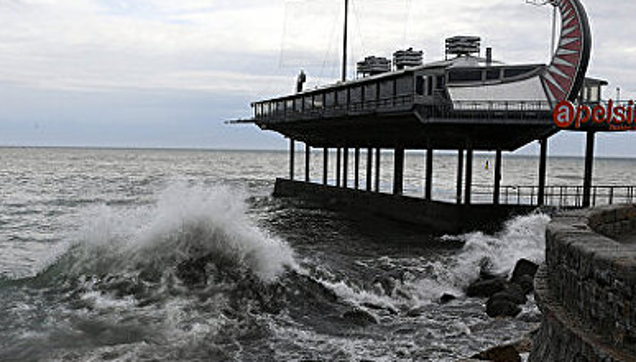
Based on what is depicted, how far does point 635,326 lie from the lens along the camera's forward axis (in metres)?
5.48

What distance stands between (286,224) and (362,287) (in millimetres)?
18845

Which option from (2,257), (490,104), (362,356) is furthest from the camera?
(490,104)

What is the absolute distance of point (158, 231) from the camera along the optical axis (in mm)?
22118

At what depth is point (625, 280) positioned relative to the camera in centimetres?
568

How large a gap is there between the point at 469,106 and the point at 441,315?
17407 millimetres

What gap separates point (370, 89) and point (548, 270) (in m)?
31.2

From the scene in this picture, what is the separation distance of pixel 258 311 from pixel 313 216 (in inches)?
1043

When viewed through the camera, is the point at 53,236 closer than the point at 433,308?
No

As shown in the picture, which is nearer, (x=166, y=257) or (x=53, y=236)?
(x=166, y=257)

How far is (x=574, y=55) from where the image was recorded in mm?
28396

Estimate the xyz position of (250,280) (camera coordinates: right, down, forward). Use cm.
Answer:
(-188, 277, 1879)

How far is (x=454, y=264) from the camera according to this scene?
2407 centimetres

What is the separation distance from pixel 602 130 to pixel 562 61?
4004mm

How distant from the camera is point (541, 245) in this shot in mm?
27175

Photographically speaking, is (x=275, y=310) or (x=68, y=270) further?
(x=68, y=270)

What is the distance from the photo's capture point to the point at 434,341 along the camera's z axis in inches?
551

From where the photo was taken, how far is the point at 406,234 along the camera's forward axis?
32917mm

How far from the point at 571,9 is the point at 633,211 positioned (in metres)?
17.0

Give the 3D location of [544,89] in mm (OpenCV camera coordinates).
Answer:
(10202, -4093, 31294)

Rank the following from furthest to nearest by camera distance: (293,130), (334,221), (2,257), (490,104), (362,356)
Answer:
(293,130), (334,221), (490,104), (2,257), (362,356)

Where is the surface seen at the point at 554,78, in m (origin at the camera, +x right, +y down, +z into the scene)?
(10.22, -4.43, 30.07)

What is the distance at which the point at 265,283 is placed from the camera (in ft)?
60.9
